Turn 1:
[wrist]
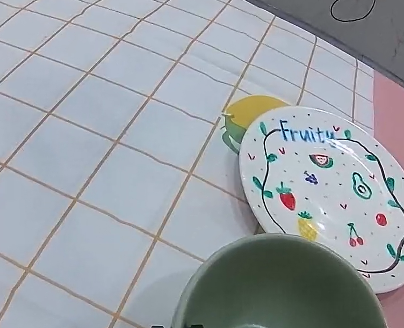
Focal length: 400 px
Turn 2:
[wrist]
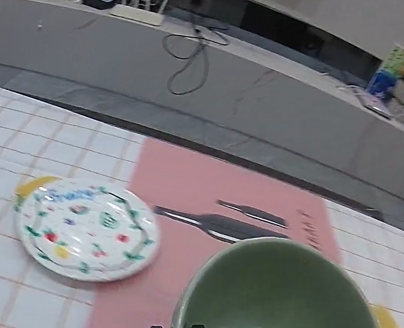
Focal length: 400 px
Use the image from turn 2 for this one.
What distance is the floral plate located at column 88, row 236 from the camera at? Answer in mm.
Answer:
Maybe 397 mm.
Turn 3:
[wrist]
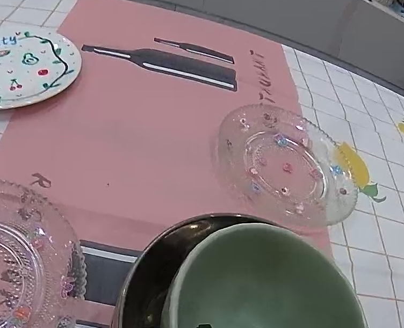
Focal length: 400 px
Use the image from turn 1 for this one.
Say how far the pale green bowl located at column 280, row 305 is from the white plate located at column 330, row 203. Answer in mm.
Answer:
Around 102 mm.
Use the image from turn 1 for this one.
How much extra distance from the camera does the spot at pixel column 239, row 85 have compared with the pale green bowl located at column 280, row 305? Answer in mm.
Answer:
Roughly 139 mm.
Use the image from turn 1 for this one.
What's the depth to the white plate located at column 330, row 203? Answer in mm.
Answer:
Its depth is about 255 mm.
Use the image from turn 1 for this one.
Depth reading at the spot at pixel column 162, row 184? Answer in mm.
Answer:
234 mm from the camera.
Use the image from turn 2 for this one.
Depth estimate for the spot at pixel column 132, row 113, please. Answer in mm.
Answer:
Estimated at 1490 mm.
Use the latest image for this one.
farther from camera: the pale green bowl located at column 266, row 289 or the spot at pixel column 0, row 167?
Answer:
The spot at pixel column 0, row 167 is farther.
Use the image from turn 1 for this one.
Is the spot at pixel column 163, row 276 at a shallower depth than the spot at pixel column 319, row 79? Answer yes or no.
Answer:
yes
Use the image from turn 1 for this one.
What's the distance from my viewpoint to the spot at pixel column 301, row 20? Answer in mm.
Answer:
It's about 1329 mm away.
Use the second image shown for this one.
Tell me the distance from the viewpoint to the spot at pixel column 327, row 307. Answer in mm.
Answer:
168 mm.
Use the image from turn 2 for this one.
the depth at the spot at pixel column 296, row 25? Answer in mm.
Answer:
Looks like 1668 mm.
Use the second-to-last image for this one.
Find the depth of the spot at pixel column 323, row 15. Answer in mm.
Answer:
1601 mm, roughly.
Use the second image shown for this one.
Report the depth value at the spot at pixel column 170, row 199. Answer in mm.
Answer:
It's roughly 497 mm from the lens.
